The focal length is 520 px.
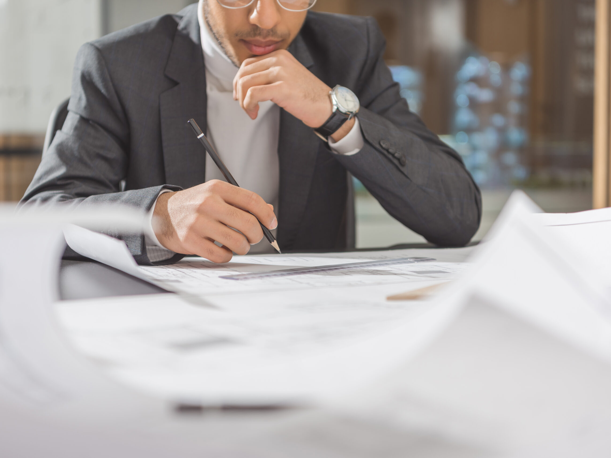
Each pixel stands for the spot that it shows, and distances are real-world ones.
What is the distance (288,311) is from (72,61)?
2486 millimetres

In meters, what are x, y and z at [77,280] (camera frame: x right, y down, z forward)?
(-0.20, 0.05, 0.44)

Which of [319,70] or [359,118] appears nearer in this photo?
[359,118]

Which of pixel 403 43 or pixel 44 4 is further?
pixel 403 43

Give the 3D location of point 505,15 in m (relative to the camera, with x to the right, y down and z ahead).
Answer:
(1.23, -1.32, 3.19)

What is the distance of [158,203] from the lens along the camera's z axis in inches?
24.7

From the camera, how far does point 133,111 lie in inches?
35.8

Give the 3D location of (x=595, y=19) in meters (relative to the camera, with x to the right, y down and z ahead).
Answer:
(1.72, -1.24, 3.08)

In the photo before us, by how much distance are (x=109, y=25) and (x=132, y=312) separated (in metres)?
2.55

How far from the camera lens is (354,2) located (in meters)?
2.98

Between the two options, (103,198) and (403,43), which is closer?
(103,198)

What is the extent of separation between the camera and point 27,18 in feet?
7.57

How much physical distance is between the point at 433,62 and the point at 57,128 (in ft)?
8.89

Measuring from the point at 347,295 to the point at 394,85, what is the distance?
0.79 metres

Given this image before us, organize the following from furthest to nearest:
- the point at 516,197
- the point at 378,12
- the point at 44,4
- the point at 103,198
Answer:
the point at 378,12
the point at 44,4
the point at 103,198
the point at 516,197

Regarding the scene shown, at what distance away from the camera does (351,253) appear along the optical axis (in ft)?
2.30

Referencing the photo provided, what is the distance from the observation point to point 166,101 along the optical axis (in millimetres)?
928

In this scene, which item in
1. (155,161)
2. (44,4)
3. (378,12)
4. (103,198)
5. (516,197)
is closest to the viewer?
(516,197)

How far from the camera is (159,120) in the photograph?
0.93 m

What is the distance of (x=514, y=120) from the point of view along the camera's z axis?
3250mm

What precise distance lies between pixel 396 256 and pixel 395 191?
0.61 ft

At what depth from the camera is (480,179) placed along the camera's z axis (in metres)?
3.20

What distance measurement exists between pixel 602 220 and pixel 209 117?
0.76m
